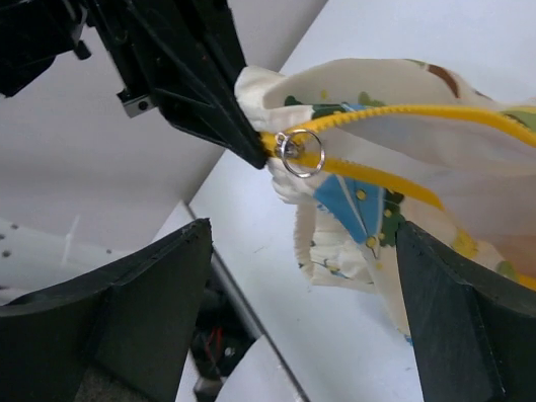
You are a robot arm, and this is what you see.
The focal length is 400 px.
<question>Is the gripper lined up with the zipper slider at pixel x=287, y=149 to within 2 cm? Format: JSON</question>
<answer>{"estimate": true}</answer>
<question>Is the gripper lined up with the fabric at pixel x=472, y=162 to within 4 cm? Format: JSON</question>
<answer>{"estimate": false}</answer>
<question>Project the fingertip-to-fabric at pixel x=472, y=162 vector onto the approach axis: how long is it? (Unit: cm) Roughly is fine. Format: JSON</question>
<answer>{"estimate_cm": 6}</answer>
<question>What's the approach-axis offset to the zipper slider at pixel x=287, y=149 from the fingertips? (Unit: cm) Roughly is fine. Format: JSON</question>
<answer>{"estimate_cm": 4}</answer>
